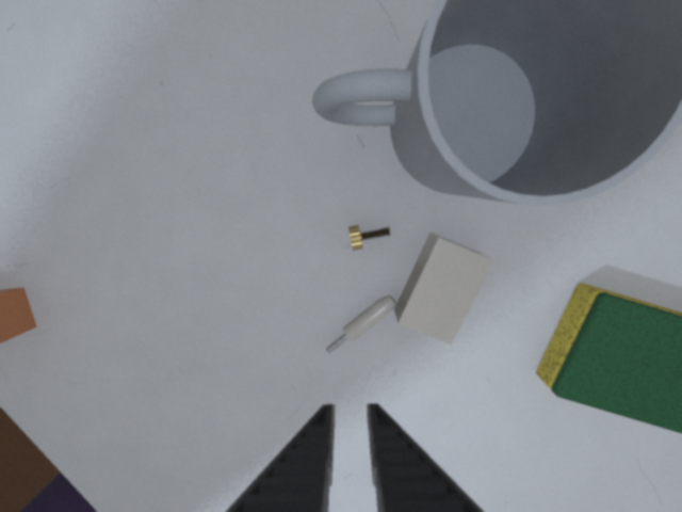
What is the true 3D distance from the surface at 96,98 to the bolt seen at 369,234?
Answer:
around 7.0 inches
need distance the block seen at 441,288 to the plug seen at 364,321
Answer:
around 2.0 inches
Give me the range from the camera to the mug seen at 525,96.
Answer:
around 7.1 inches
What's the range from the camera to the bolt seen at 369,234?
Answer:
around 7.8 inches
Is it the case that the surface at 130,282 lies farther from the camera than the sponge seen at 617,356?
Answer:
yes
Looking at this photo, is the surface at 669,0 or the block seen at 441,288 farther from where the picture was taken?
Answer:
the block seen at 441,288
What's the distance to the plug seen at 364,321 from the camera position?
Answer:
around 8.1 inches
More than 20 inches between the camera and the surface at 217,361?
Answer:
no
